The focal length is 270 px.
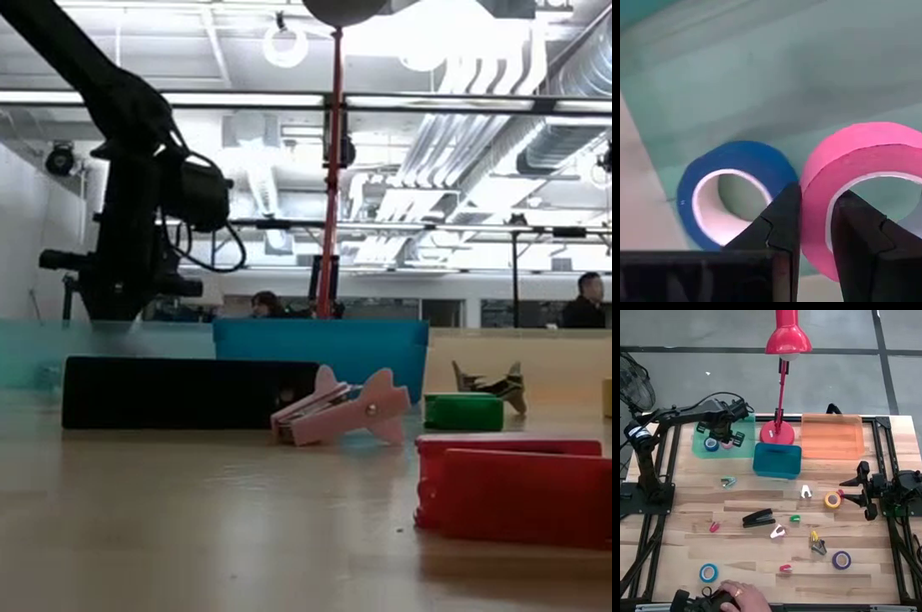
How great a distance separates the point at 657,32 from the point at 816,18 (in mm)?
86

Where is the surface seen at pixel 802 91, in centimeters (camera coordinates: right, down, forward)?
(1.6, -3.0, 13.7)

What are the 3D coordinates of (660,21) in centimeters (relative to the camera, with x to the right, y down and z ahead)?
(-5.8, -6.9, 14.8)

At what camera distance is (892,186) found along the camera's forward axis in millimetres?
136

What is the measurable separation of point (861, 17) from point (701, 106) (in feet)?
0.307

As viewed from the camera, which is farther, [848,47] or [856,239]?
[848,47]

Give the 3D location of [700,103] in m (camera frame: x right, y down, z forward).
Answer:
(-0.039, -0.026, 0.154)

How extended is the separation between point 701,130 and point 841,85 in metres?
0.082

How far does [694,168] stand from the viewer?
0.450ft

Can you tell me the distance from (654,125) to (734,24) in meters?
0.075

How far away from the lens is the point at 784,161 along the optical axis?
14.4 centimetres

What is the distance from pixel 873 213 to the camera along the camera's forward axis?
2.98 inches

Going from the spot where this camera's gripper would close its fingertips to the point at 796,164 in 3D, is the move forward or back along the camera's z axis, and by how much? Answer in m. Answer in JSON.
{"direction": "forward", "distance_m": 0.038}

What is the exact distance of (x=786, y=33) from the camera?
132mm

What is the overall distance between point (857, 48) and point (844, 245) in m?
0.091

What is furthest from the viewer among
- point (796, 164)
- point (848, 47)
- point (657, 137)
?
point (657, 137)

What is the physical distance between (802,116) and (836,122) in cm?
1.7

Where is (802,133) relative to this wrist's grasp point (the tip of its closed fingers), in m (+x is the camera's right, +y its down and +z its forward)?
(-0.001, -0.029, 0.034)

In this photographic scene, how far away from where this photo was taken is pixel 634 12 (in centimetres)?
14.6

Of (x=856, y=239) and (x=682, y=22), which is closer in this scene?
(x=856, y=239)

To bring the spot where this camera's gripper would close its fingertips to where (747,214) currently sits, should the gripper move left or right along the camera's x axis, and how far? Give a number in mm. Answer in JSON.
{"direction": "left", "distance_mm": 31}

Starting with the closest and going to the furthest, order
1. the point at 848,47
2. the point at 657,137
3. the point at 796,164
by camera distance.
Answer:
the point at 848,47 → the point at 796,164 → the point at 657,137

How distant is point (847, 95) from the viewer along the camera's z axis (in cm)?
13.1

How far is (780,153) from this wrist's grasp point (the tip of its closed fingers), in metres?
0.045

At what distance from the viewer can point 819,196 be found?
0.285 ft

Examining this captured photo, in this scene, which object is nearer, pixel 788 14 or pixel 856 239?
pixel 856 239

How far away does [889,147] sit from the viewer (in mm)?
79
